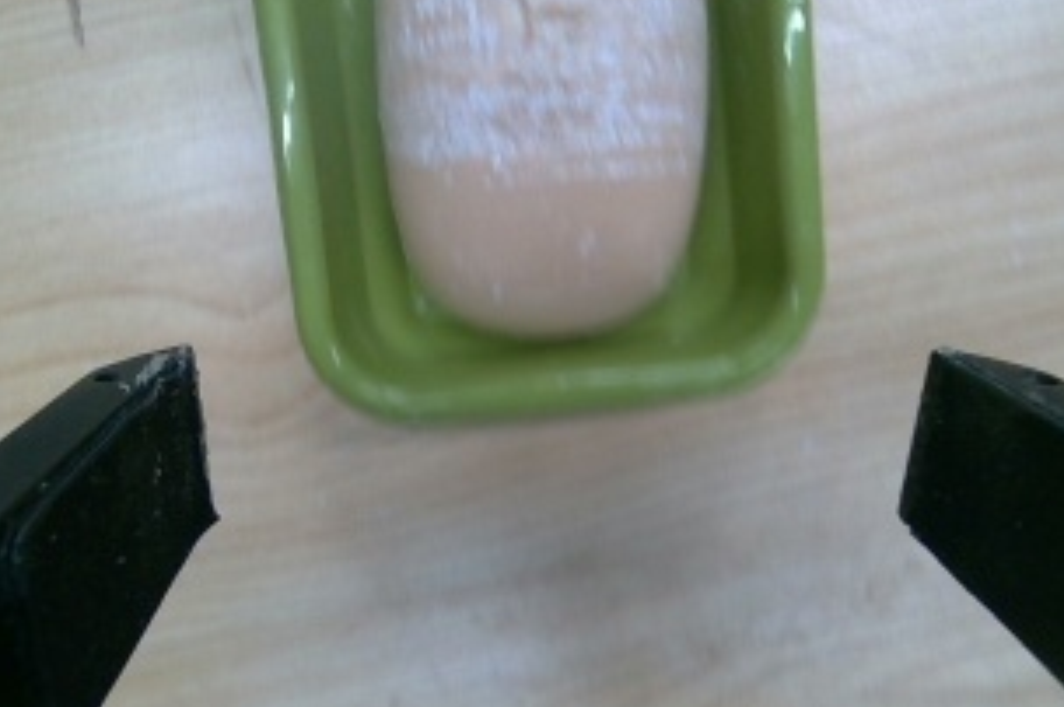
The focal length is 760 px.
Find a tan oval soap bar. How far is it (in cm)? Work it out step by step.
Location: (540, 40)
Endpoints: (386, 141), (701, 141)
Apparent span = 701 − 386 = 315 px
Actual span ≈ 5.3 cm
Depth = focal length × actual span ÷ apparent span = 760 × 5.3 ÷ 315 = 12.8 cm
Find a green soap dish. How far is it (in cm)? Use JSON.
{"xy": [411, 365], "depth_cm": 13.7}
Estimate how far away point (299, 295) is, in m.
0.13
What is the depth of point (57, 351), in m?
0.17
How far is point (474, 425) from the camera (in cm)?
17.1
